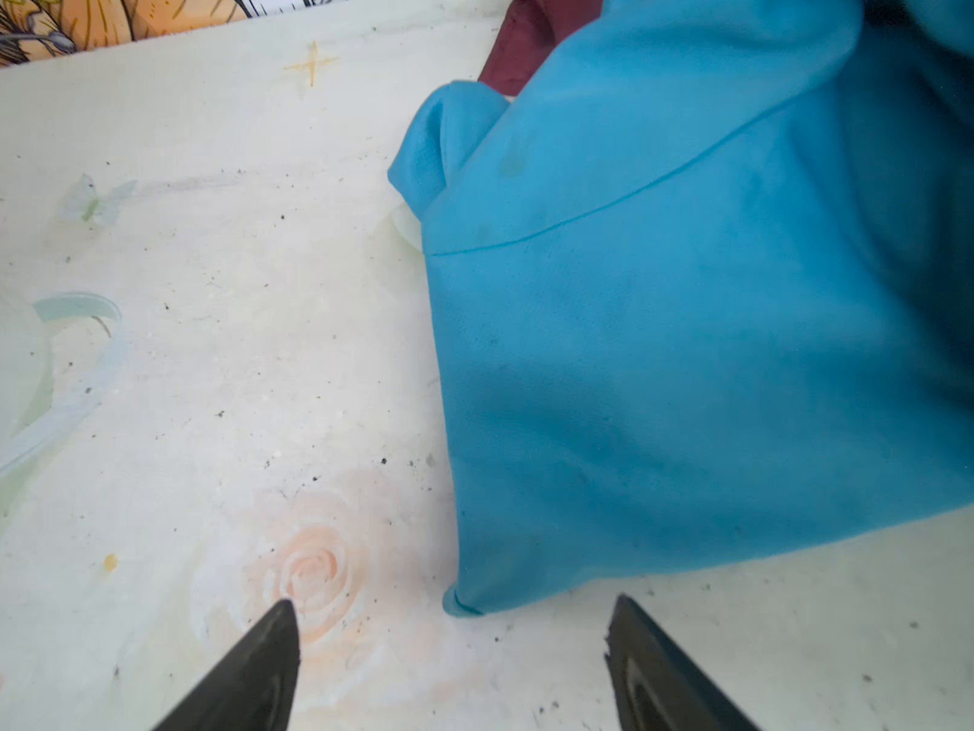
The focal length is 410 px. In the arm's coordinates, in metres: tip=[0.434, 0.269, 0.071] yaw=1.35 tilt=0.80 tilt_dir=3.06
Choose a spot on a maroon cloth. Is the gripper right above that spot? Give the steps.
Maroon cloth: pixel (508, 64)
Going straight down, the gripper lands at: (467, 595)
Offset right in the image ≈ 0.024 m
Offset up in the image ≈ 0.238 m
Image right, in the arm's axes = (cos(yaw), sin(yaw)) = (cos(1.35), sin(1.35)) = (0.219, 0.976)
Image up, in the arm's axes = (-sin(yaw), cos(yaw)) = (-0.976, 0.219)
Move = offset right * image right + offset up * image up = 0.024 * (0.219, 0.976) + 0.238 * (-0.976, 0.219) = (-0.227, 0.076) m
Goal = tip + move = (0.434, 0.269) + (-0.227, 0.076) = (0.207, 0.345) m
Length of the move = sqrt((-0.227)^2 + 0.076^2) = 0.239 m
Lined up (within 0.02 m)? 0.239 >= 0.02, so no
